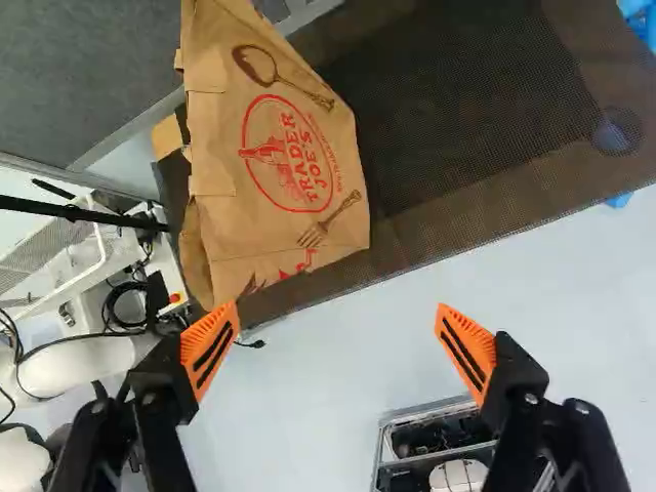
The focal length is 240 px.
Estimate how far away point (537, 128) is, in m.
0.450
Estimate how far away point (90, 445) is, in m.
0.084
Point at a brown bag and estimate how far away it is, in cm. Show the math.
Location: (279, 207)
Endpoints: (270, 24), (275, 280)
Apparent size = √((275 - 270)² + (280 - 24)²) = 256 px
Actual size ≈ 33.0 cm
Depth = focal length · actual size / apparent size = 240 · 33.0 / 256 = 30.9 cm
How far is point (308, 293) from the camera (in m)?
0.553
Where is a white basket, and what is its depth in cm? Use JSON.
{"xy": [67, 256], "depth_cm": 80.4}
